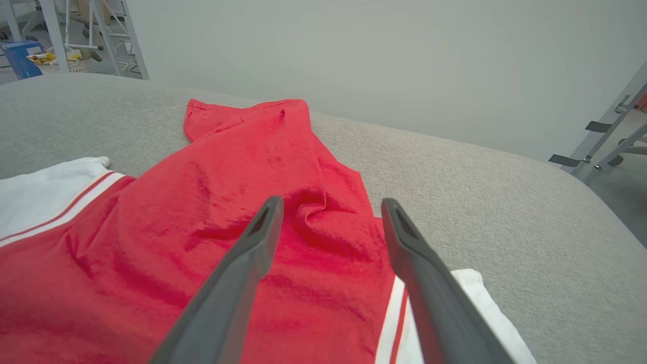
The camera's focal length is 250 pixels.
### Camera distance of pixel <541, 128>?
About 0.542 m.

### Estimate how far pixel <562, 144> lies from pixel <129, 186> in the physical scene.
I get 0.794 m.

### How far is pixel <149, 175> from where the picture was taken?
Roughly 0.207 m from the viewpoint.

### what's the real distance pixel <258, 230> to pixel <541, 128>
approx 0.698 m

